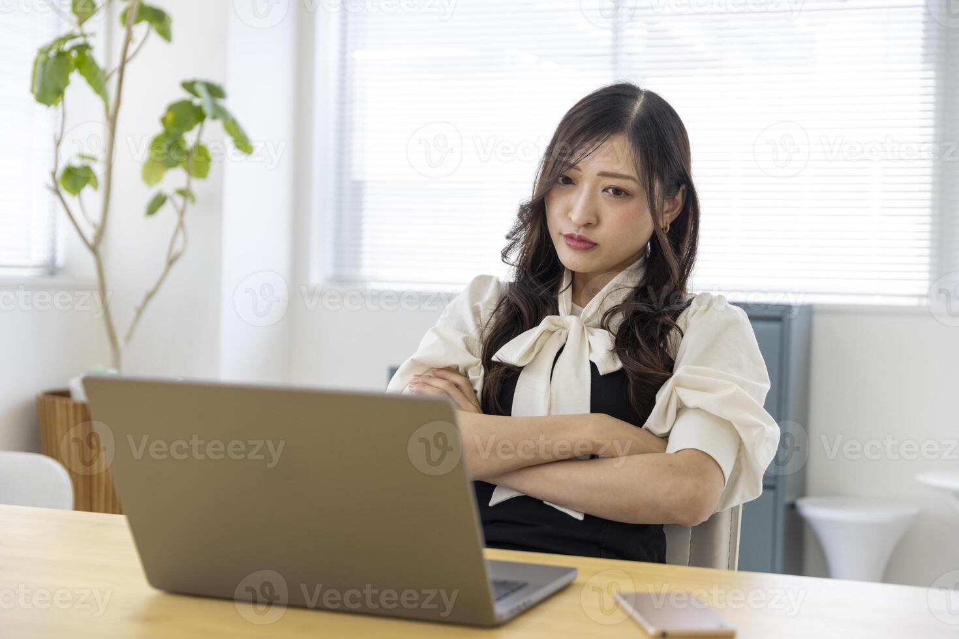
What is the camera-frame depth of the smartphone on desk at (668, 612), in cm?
92.2
